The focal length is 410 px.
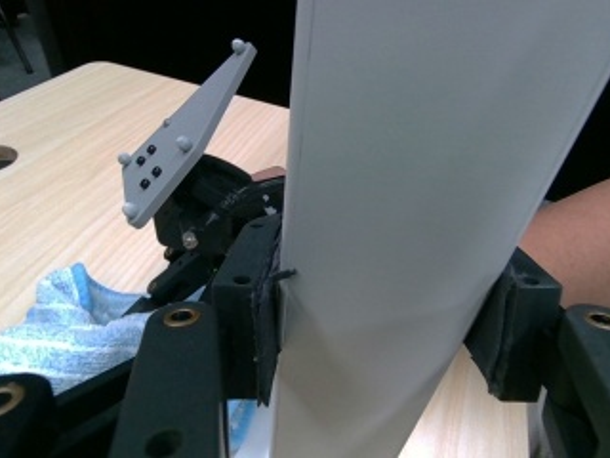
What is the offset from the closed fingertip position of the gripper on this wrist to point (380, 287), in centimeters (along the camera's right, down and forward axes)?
(-0.3, 0.5, -3.2)

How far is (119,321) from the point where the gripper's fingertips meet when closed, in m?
0.169

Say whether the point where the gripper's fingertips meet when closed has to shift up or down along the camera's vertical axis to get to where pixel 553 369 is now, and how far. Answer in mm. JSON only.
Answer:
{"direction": "down", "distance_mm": 19}

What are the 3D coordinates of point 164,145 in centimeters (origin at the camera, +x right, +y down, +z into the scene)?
(-5.7, -3.4, 17.1)

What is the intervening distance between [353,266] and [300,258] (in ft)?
0.034

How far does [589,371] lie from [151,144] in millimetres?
170

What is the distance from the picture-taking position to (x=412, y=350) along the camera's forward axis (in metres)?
0.089

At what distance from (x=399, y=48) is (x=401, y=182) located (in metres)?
0.021

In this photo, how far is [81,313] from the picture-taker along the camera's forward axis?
0.779 feet

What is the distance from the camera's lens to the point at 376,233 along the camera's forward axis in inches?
2.87

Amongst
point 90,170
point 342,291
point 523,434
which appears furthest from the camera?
point 90,170

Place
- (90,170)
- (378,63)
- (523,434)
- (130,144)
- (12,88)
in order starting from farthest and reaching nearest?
(12,88)
(130,144)
(90,170)
(523,434)
(378,63)

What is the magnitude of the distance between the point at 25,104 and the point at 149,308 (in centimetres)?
39.7

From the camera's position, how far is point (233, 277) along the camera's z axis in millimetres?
78

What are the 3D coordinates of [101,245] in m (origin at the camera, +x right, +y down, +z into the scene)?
(-0.165, 0.013, 0.346)

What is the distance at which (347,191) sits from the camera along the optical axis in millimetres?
69

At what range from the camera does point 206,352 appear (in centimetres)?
6.3

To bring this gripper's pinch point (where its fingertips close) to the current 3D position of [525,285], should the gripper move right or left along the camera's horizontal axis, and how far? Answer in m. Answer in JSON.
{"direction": "right", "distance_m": 0.023}

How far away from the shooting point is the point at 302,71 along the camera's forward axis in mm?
60

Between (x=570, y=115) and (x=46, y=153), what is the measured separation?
483 millimetres

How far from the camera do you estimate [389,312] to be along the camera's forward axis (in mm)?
83

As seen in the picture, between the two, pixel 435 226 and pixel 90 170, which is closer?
pixel 435 226

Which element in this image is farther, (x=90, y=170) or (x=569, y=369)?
(x=90, y=170)

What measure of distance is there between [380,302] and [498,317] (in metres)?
0.024

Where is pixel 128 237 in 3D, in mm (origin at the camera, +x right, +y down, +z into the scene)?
(-147, 7, 355)

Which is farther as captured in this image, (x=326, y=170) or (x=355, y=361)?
(x=355, y=361)

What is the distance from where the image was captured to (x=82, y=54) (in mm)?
1402
